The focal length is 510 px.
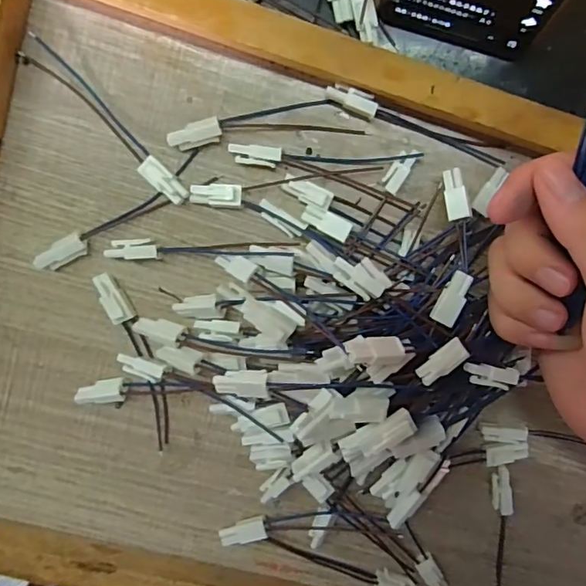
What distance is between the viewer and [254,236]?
26.7 cm

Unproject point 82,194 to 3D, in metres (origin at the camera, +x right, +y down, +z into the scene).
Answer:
(-0.100, -0.049, 0.271)

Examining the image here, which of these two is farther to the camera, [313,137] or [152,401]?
[152,401]

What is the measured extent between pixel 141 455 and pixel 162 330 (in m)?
0.073

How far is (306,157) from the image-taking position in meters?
0.258

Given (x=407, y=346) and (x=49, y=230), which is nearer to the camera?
(x=407, y=346)

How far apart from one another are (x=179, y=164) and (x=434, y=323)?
0.147 metres

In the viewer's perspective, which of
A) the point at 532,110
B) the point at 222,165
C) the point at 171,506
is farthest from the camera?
the point at 171,506

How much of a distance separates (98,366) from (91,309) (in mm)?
30

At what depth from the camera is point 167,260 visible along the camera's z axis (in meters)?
0.272

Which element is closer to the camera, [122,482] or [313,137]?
[313,137]

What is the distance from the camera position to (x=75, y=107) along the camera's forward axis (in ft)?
0.869

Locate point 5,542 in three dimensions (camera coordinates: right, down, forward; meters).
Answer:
(-0.143, 0.127, 0.290)

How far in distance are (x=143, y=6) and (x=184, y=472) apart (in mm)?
229

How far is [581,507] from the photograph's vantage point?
0.905ft

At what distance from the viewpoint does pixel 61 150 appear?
269 millimetres

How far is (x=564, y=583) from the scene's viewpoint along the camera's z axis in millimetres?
284

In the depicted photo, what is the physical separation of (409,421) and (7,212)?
0.718 ft

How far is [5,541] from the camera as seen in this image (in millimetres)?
290

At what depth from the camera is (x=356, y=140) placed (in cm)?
25.5

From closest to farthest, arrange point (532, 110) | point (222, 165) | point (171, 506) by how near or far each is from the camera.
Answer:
point (532, 110), point (222, 165), point (171, 506)

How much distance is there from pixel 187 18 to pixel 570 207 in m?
0.183

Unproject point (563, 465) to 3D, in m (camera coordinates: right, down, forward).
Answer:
(0.156, 0.099, 0.273)
